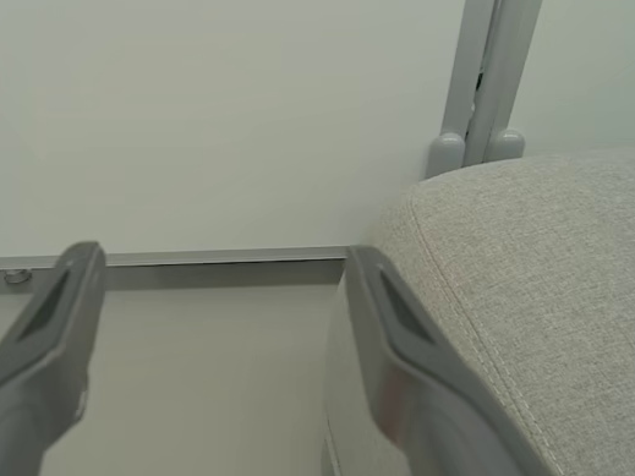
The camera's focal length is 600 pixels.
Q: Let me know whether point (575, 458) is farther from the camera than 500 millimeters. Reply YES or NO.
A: NO.
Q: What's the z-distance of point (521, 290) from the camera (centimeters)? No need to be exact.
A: 34 centimeters.
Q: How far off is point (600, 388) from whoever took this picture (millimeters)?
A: 288 millimeters.
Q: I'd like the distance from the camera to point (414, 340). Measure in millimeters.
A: 89 millimeters.
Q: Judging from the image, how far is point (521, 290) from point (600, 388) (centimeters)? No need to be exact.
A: 7 centimeters.
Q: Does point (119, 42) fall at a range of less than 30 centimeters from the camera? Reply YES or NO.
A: NO.
